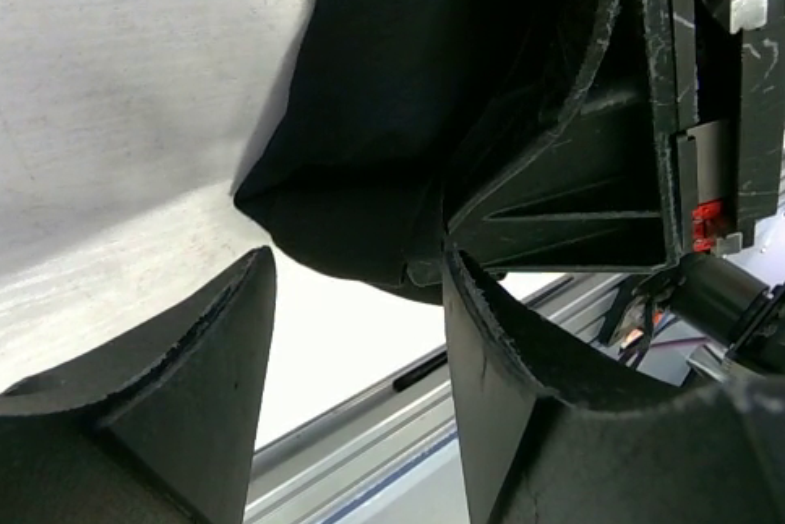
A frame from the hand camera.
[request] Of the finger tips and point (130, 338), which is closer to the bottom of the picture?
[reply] point (130, 338)
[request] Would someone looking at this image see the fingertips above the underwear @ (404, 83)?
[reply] no
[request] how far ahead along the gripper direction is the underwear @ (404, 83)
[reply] 59 millimeters
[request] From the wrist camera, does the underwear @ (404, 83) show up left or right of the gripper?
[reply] right
